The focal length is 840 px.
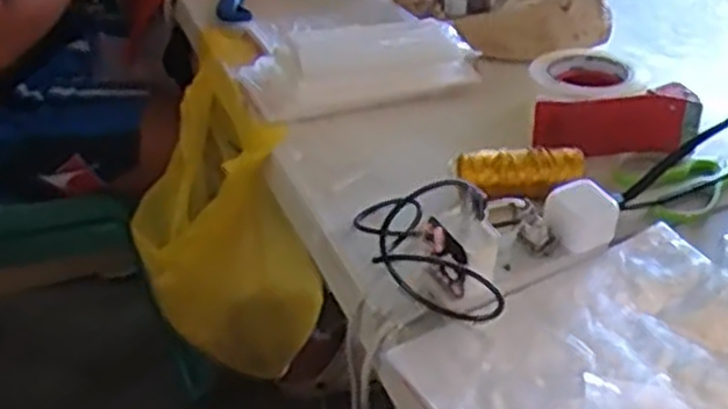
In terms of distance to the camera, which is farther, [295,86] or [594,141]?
[295,86]

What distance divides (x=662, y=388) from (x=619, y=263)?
121mm

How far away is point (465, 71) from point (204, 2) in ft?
1.369

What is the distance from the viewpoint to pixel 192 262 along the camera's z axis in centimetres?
87.9

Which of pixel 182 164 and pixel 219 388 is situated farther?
pixel 219 388

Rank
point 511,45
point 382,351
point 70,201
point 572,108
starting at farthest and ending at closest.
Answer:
point 70,201
point 511,45
point 572,108
point 382,351

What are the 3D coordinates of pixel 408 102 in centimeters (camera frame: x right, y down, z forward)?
(4.6, -10.3, 84.5)

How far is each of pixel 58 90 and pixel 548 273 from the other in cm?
80.5

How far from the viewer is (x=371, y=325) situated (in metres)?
0.597

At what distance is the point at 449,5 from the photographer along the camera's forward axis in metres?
0.982

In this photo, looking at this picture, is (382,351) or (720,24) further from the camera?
(720,24)

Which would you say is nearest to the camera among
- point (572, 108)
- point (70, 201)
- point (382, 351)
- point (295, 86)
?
point (382, 351)

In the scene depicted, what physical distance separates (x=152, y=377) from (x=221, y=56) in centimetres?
74.1

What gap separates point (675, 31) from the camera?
1.037m

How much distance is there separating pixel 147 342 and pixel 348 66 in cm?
89.0

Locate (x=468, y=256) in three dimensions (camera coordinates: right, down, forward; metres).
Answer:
(0.069, 0.034, 0.553)

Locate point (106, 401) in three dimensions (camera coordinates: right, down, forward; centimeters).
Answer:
(-42.6, 32.8, 150.7)

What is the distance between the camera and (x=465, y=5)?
980 millimetres

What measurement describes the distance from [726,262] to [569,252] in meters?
0.127

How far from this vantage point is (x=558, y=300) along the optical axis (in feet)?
1.913

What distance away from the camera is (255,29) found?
1.009m

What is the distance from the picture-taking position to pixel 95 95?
1.151m

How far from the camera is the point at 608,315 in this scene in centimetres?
57.5
